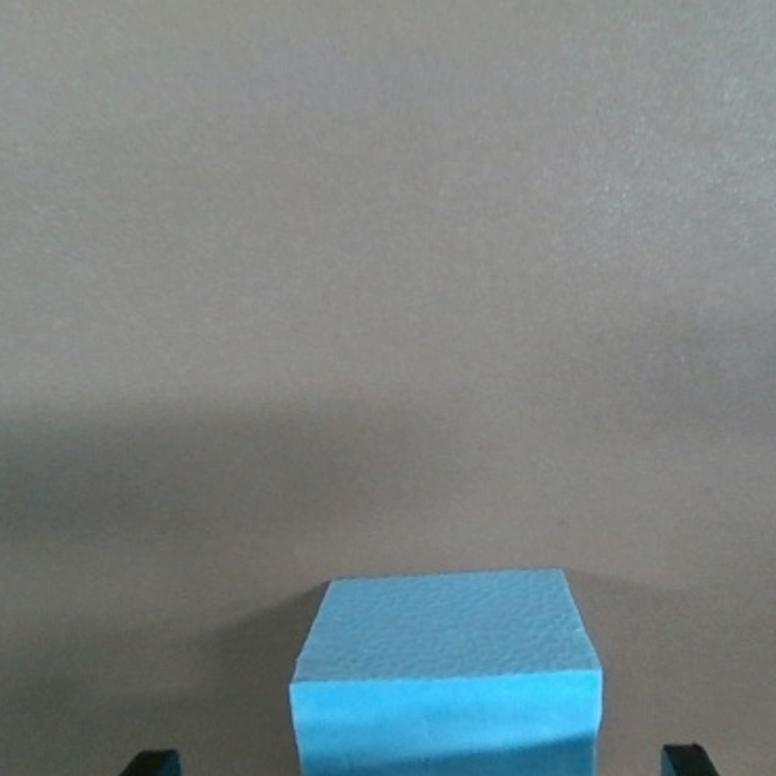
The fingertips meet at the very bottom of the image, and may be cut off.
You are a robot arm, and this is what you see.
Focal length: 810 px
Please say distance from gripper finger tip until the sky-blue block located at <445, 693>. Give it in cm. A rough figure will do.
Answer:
3 cm
